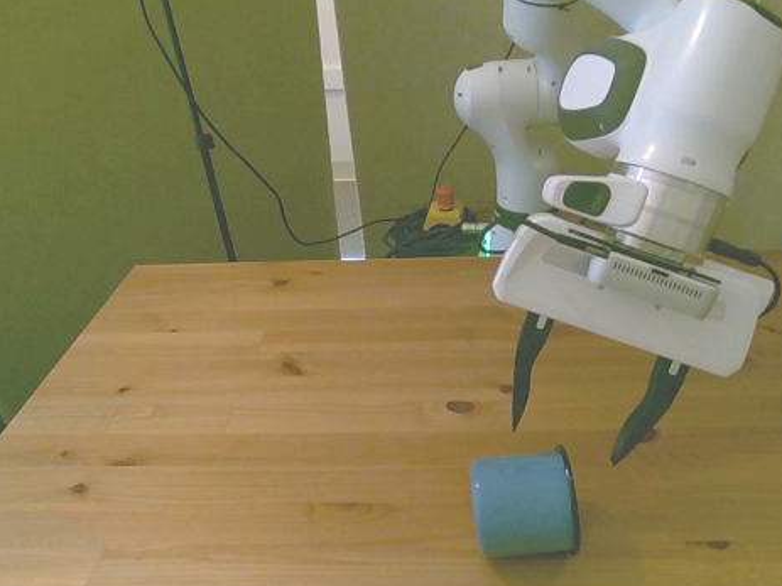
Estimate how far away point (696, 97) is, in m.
0.445
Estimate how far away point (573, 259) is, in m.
0.501
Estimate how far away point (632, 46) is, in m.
0.499
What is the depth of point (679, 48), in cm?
45.5
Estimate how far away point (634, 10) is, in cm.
65.4
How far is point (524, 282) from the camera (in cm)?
50.6
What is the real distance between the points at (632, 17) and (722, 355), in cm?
36.0
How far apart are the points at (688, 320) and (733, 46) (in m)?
0.191
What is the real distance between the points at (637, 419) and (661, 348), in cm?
6.1
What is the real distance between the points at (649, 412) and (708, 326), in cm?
8.1
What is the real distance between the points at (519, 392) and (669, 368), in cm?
11.7
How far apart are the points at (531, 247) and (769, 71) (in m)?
0.196
